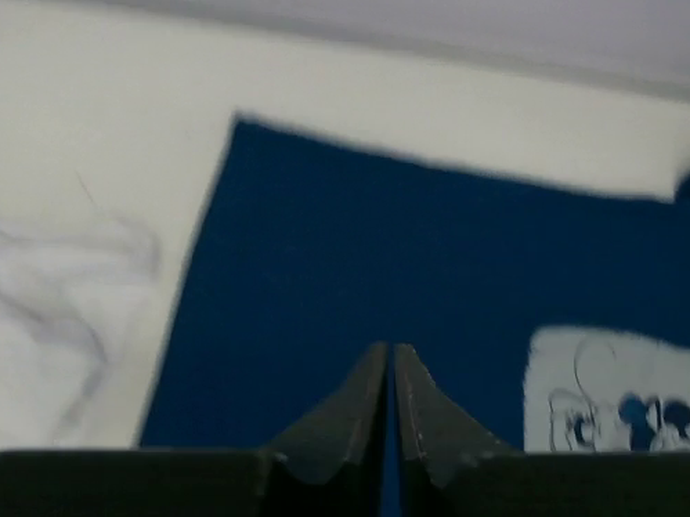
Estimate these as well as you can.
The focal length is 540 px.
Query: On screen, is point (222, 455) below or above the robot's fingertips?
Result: Below
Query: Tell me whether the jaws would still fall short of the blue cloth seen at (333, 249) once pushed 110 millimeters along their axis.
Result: Yes
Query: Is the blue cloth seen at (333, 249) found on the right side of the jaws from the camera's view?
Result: No
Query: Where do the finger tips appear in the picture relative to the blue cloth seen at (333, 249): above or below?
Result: Below
